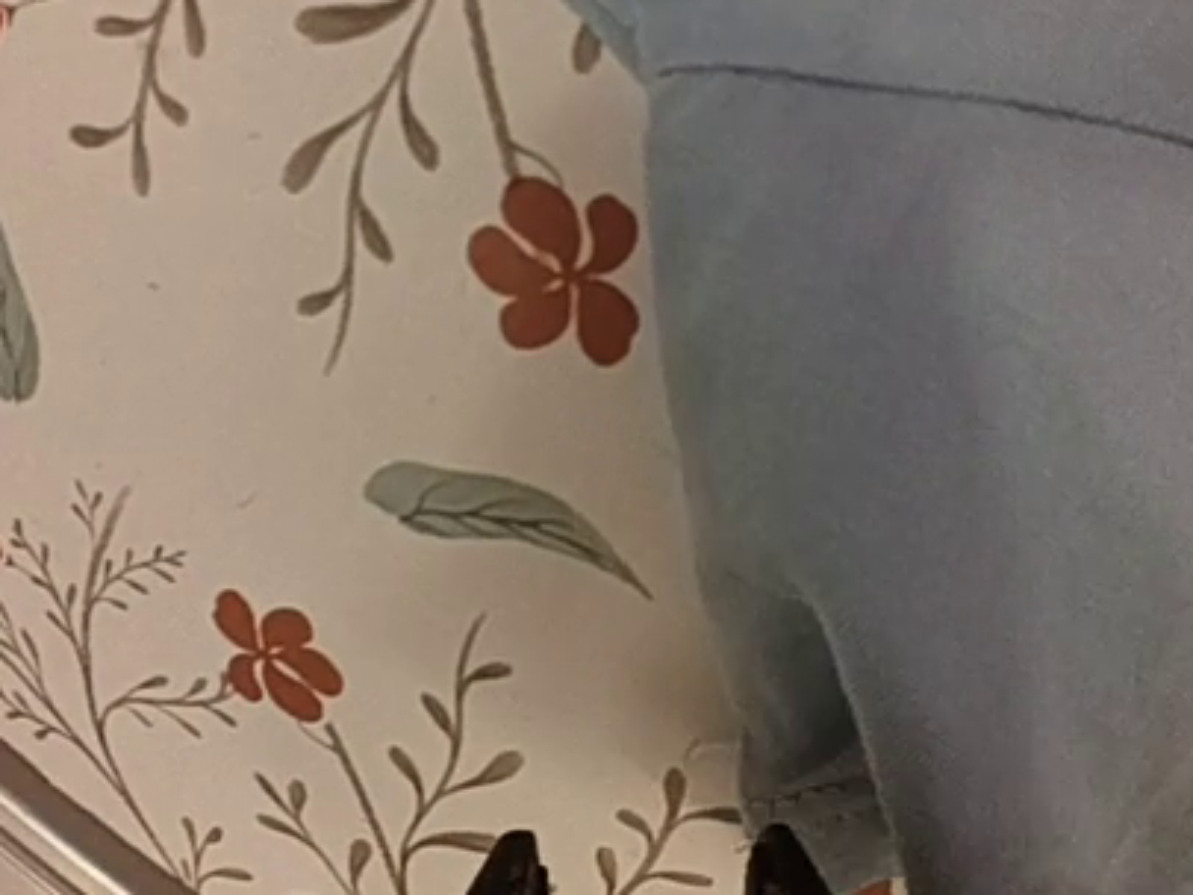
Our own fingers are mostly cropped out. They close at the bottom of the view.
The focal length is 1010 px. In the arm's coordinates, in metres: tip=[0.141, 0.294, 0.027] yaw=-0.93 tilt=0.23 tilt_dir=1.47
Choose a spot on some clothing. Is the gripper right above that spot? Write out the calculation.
Clothing: pixel (1079, 7)
Where the gripper would land: (667, 759)
Error right in the image ≈ 0.036 m
Error up in the image ≈ 0.082 m
Image right, in the arm's axes = (cos(yaw), sin(yaw)) = (cos(-0.93), sin(-0.93)) = (0.598, -0.802)
Image up, in the arm's axes = (-sin(yaw), cos(yaw)) = (0.802, 0.598)
Move = error right × image right + error up × image up = 0.036 × (0.598, -0.802) + 0.082 × (0.802, 0.598) = (0.087, 0.020) m
New position = tip + move = (0.141, 0.294) + (0.087, 0.020) = (0.228, 0.314) m
Distance to move = √(0.087² + 0.020²) = 0.089 m
Lined up (within 0.02 m)? 0.089 ≥ 0.02, so no
